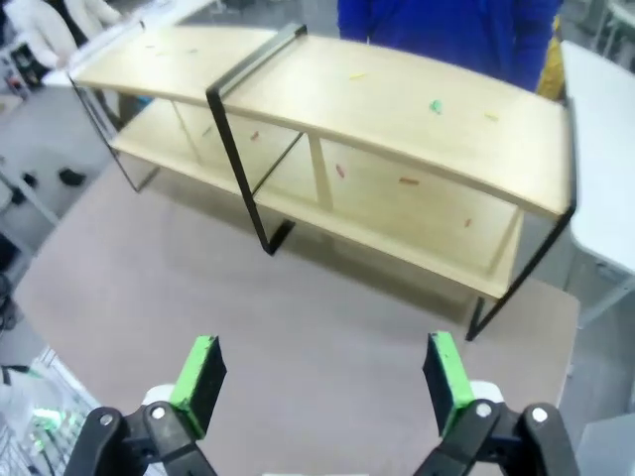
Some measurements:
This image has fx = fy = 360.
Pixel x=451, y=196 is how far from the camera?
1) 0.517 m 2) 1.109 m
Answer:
1
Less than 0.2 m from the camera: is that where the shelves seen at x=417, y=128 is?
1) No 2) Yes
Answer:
1
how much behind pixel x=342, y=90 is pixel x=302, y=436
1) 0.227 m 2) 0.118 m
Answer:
2
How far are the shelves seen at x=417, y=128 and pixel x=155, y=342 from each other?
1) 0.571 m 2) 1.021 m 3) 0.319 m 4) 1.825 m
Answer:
1
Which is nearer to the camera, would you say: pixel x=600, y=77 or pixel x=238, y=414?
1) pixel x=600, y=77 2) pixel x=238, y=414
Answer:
2
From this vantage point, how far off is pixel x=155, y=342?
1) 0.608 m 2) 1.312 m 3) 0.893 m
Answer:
1
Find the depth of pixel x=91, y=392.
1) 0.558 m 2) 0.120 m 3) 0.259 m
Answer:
1
